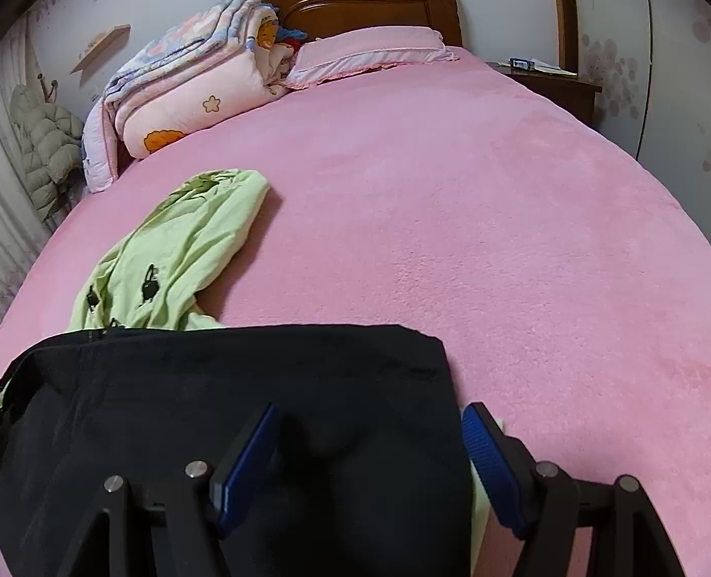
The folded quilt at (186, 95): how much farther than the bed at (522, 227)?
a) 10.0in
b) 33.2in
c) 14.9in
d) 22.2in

d)

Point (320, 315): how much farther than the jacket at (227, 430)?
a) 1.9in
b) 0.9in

a)

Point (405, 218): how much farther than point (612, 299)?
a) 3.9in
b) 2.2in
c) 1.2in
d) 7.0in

a)

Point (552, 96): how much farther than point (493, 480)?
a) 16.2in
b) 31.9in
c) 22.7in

b)

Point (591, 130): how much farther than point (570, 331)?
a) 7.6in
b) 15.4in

a)

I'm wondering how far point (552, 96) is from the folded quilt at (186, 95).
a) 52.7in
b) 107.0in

a)

